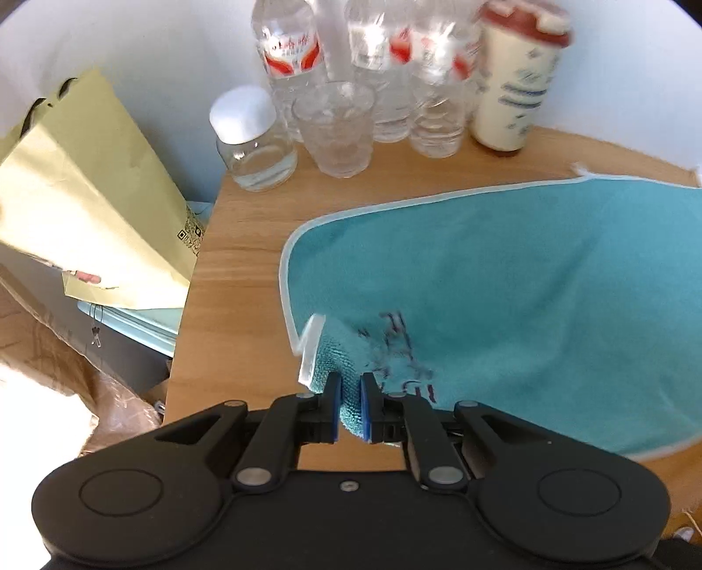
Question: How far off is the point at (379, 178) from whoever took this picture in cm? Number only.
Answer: 34.0

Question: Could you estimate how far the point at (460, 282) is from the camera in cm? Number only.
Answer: 28.1

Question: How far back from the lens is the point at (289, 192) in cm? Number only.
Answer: 34.4

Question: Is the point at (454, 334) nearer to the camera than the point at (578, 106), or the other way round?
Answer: point at (454, 334)

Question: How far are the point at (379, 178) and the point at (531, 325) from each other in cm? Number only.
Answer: 21.7

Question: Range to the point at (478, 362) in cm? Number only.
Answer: 25.4

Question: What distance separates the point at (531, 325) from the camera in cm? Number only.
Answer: 26.2

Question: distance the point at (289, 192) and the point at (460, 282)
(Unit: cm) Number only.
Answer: 20.6

